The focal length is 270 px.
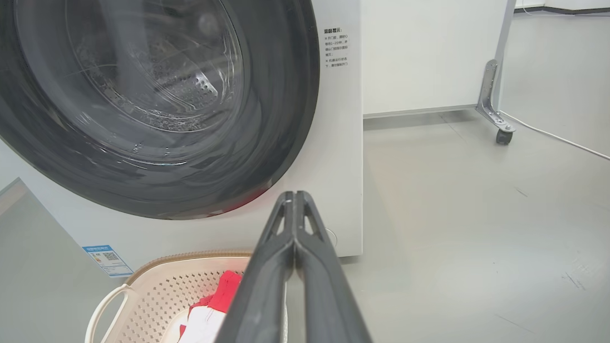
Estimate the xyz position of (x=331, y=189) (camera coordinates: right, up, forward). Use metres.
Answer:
(0.046, -0.031, 0.486)

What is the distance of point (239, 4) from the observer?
1.079 feet

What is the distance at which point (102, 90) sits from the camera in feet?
1.400

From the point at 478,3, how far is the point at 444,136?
0.421m

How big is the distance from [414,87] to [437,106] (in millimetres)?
122

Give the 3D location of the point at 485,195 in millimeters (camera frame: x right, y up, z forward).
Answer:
(488, -65, 734)

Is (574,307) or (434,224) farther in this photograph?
(434,224)

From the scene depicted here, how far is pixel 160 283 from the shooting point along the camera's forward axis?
493 mm

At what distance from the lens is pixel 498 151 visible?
90.5cm

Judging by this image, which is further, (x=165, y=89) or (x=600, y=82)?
(x=600, y=82)

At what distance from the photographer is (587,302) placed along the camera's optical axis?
0.460 meters

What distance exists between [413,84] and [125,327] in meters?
1.046

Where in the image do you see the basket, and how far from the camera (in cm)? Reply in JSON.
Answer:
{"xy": [142, 316], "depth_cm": 46.7}

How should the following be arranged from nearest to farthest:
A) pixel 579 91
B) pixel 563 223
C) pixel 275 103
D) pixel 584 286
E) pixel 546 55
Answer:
pixel 275 103, pixel 584 286, pixel 563 223, pixel 579 91, pixel 546 55

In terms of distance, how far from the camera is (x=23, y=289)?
0.656 meters

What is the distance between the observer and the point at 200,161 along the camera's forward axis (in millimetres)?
436

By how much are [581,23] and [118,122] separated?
321.1 cm

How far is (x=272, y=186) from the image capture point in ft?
1.556
